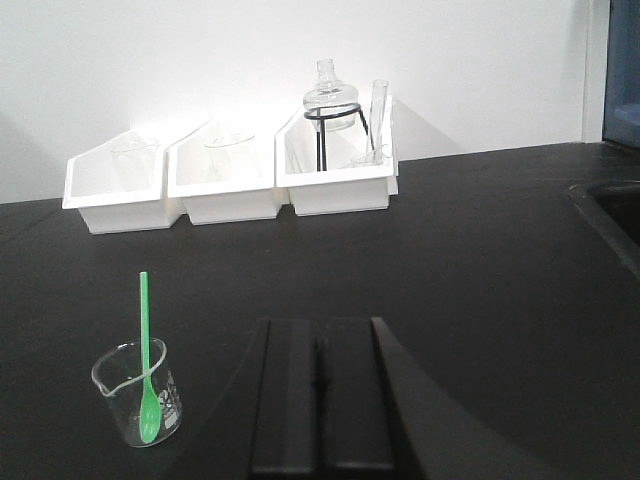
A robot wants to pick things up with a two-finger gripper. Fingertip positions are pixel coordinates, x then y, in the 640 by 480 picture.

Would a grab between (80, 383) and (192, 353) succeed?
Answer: Yes

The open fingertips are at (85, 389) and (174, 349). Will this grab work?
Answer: Yes

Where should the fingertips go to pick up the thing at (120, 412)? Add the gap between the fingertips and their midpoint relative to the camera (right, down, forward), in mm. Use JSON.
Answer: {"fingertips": [[80, 386], [190, 353]], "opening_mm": 76, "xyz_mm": [-129, 102, 352]}

